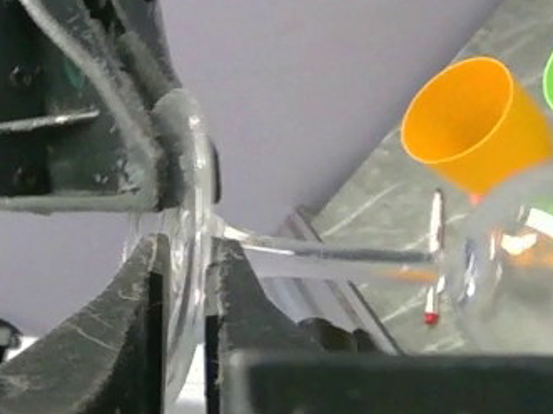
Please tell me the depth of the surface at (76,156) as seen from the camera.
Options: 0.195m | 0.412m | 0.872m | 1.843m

0.195m

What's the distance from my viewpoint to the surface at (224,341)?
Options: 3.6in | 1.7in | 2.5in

3.6in

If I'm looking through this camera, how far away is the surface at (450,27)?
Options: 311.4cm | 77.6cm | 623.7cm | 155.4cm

77.6cm

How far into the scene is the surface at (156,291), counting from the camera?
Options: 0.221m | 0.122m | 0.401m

0.122m

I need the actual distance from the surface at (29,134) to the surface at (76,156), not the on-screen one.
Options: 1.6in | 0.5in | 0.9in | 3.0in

0.9in

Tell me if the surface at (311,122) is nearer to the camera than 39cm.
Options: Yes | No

No

